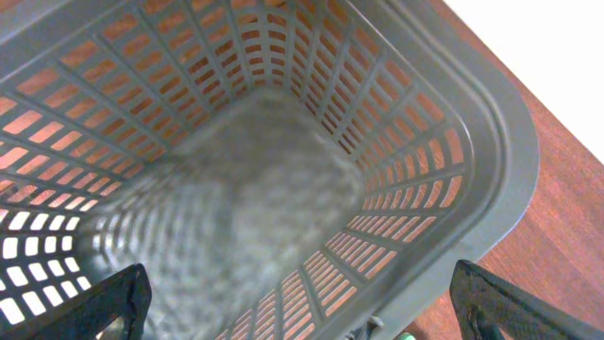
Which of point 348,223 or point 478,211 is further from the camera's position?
point 348,223

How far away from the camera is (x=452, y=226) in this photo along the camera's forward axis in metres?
0.181

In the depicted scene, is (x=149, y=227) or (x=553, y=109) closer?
(x=149, y=227)

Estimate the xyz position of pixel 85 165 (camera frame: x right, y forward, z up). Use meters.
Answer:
(-0.236, 0.329, 0.006)

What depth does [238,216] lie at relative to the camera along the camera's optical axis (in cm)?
41.5

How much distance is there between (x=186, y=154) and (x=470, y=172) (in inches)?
14.06

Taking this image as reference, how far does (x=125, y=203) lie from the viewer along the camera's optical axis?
0.413m

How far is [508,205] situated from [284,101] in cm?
33.3

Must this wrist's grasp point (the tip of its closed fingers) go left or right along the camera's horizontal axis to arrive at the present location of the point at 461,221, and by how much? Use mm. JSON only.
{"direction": "right", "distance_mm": 94}

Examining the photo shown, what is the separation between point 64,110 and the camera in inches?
10.10

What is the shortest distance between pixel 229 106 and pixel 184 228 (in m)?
0.179

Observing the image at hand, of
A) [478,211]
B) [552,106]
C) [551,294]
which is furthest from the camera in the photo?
[552,106]

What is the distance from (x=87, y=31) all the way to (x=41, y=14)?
0.083ft

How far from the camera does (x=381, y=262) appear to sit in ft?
0.683

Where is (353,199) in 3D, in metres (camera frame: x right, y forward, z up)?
(0.068, 0.420, -0.039)

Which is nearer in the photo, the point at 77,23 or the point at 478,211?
the point at 478,211

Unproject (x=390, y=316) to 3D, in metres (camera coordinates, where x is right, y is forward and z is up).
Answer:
(0.046, 0.162, -0.077)

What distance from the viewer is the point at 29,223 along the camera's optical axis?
1.083 ft

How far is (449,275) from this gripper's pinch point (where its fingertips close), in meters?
0.110

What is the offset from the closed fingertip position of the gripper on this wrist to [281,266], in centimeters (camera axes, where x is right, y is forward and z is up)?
(-2.8, 30.8, -9.2)

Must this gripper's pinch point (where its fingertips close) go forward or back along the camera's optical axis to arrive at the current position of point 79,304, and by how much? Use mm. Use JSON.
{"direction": "back", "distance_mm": 26}

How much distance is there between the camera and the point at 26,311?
279 millimetres

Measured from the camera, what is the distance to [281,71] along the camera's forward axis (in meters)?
0.411

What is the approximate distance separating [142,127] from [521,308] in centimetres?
36.9

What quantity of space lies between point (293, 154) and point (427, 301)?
0.297m

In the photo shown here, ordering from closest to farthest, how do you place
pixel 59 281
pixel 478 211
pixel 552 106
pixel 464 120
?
pixel 478 211 → pixel 464 120 → pixel 59 281 → pixel 552 106

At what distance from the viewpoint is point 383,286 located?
17.4cm
